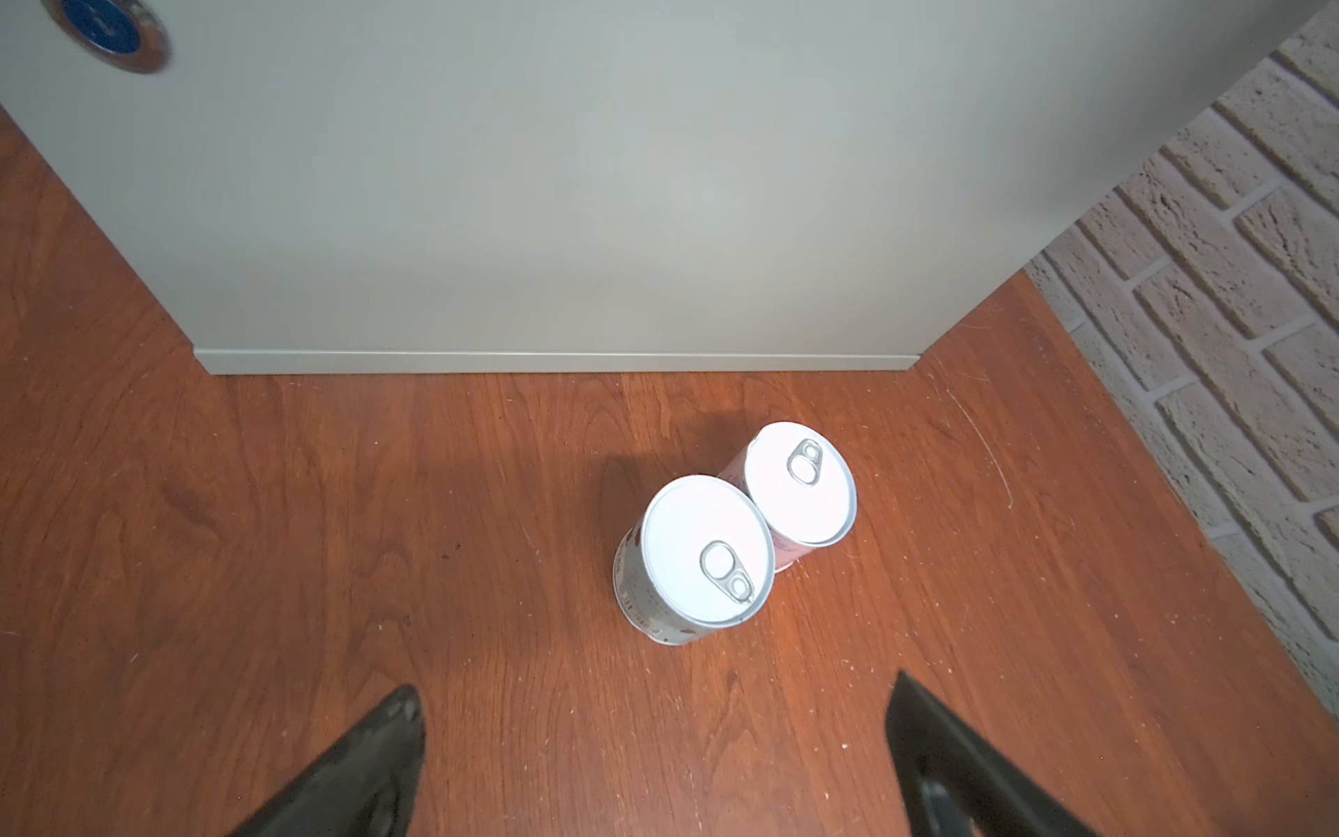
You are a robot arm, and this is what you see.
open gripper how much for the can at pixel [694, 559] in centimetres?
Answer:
Around 7.4 centimeters across.
